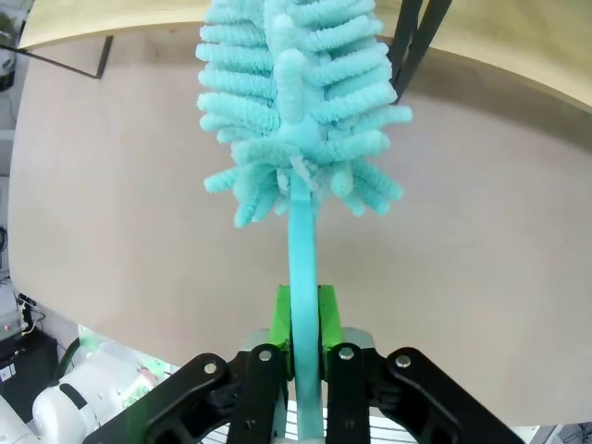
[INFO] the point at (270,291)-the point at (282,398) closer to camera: the point at (282,398)
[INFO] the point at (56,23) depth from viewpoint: 23.3 centimeters
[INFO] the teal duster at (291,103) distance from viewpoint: 9.9 centimeters
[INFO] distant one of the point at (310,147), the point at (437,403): the point at (310,147)
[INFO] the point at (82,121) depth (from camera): 41.6 centimeters
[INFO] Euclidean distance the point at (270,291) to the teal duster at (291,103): 32.2 centimeters
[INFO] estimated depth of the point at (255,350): 10.4 centimeters
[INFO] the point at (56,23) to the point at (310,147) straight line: 33.6 centimeters
